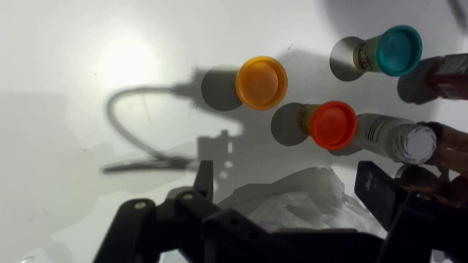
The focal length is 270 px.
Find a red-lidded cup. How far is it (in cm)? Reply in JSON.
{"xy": [333, 125], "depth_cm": 28.1}
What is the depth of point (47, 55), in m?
0.268
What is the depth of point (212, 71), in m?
0.300
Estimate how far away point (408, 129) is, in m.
0.274
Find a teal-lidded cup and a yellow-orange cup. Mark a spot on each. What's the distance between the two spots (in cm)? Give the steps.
Teal-lidded cup: pixel (399, 51), depth ≈ 28.2 cm
Yellow-orange cup: pixel (261, 83), depth ≈ 25.7 cm
Offset across the image ≈ 15.2 cm
Depth offset = 28.2 − 25.7 = 2.5 cm
Straight-line distance = √(offset across the image² + depth offset²) = √(15.2² + 2.5²) = 15.4 cm
